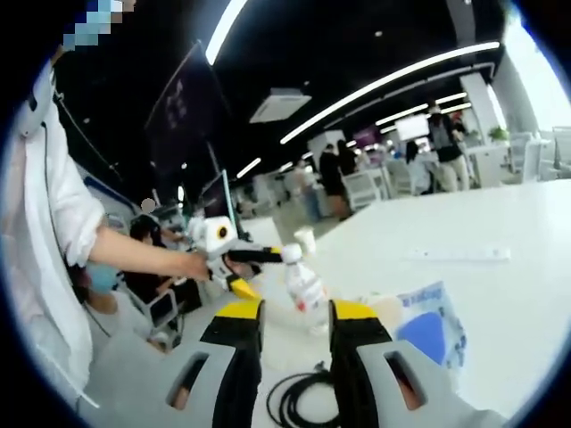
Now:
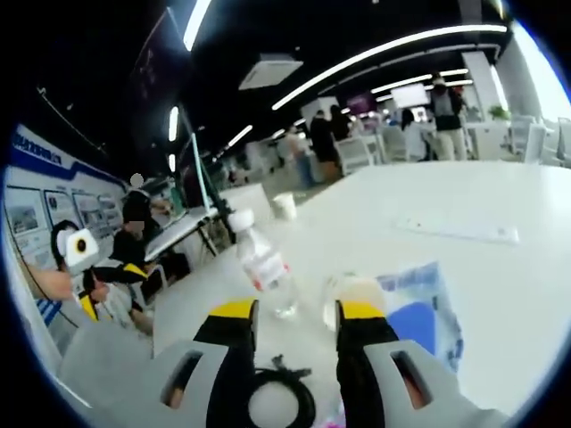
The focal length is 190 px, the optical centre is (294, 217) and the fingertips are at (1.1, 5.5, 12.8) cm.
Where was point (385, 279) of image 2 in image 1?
[402, 297]
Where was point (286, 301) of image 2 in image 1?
[321, 320]
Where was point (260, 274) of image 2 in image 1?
[305, 297]
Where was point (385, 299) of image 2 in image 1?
[402, 313]
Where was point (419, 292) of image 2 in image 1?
[428, 305]
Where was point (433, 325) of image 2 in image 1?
[441, 330]
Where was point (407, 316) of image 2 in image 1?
[420, 323]
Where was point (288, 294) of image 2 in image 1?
[325, 313]
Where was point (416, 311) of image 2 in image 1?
[426, 320]
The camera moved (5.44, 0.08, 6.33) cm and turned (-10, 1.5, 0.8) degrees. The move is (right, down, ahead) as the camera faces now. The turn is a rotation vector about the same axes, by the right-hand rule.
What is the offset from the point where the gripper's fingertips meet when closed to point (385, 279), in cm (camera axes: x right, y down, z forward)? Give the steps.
Match in image 1: (402, 297)
Lens distortion: too large to triangulate
Depth by eye: about 24.6 cm
Right of the camera: about 13.4 cm
Down from the camera: about 9.2 cm
Offset = (right, down, depth) - fingertips = (13.4, 9.2, 24.6) - (1.1, 5.5, 12.8) = (12.3, 3.7, 11.8) cm
Would closing now pinch that exact spot? no
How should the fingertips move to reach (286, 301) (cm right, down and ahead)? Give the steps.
Match in image 1: (321, 320)
Lens distortion: too large to triangulate
Depth by eye: about 25.4 cm
Right of the camera: about -1.2 cm
Down from the camera: about 12.2 cm
Offset = (right, down, depth) - fingertips = (-1.2, 12.2, 25.4) - (1.1, 5.5, 12.8) = (-2.3, 6.7, 12.6) cm
Would closing now pinch that exact spot? no
